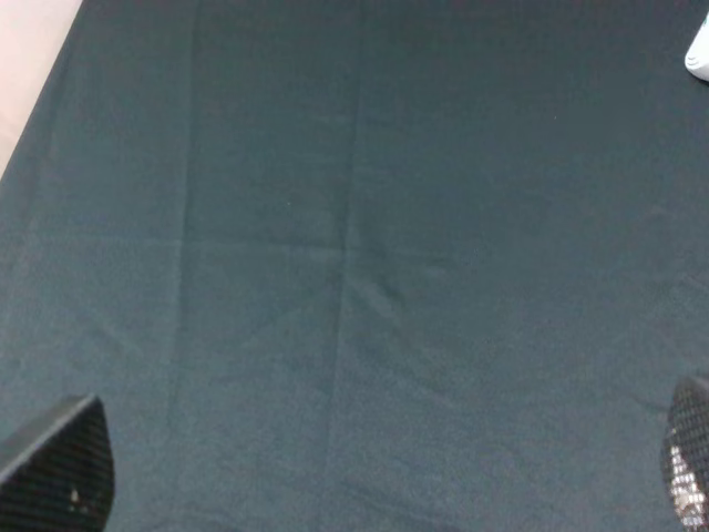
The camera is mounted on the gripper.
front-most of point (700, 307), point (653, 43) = point (700, 307)
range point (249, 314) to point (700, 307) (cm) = 26.9
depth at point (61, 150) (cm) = 46.4
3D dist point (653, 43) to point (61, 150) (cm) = 44.9
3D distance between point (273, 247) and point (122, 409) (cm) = 12.9
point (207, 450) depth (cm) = 35.6
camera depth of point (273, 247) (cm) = 42.5
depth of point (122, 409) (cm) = 36.7
